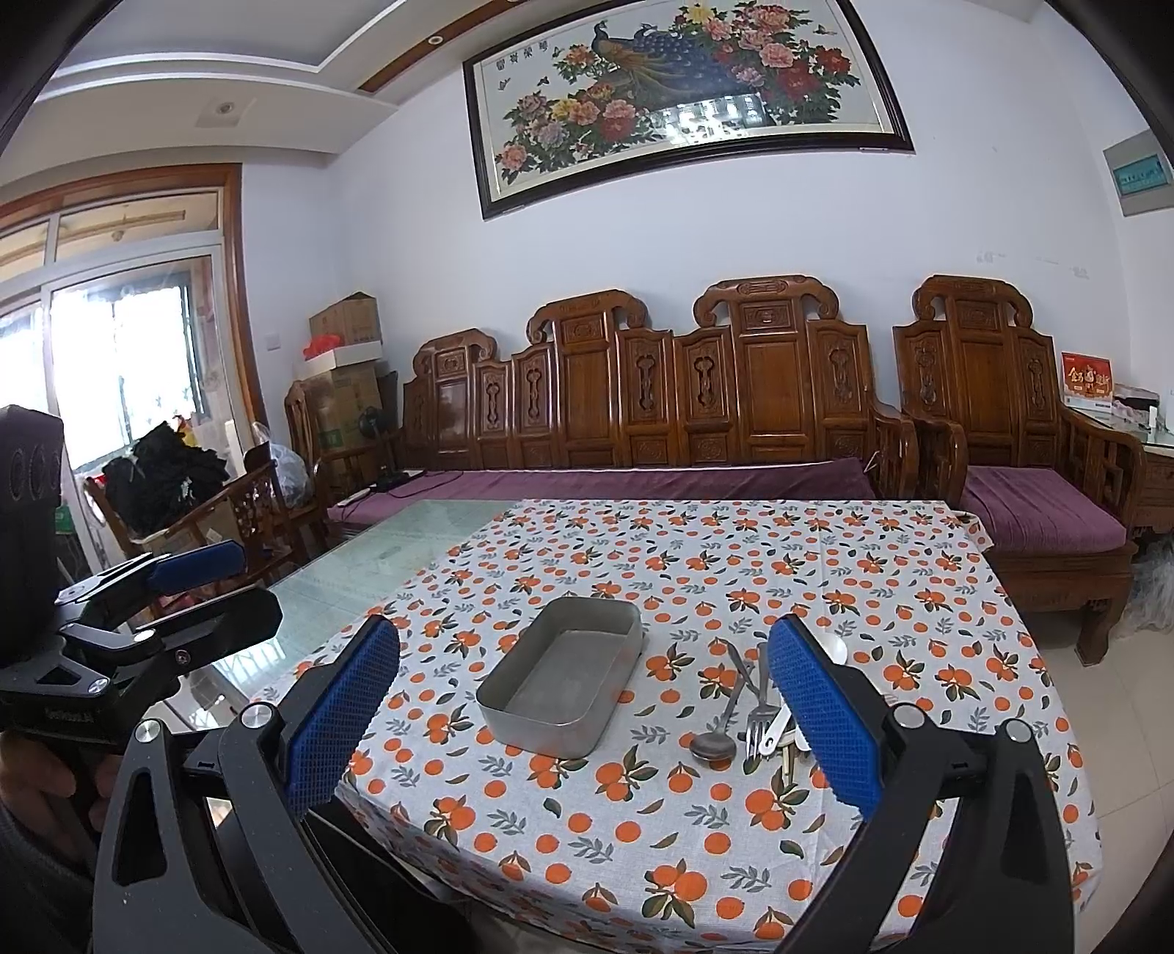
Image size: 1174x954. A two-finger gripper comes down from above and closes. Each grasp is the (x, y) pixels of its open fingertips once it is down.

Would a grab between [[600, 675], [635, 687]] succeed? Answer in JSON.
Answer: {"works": true}

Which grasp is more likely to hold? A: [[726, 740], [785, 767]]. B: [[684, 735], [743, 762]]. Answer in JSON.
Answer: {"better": "B", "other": "slips"}

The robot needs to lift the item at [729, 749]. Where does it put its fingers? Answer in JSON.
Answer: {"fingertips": [[679, 754], [743, 749]]}

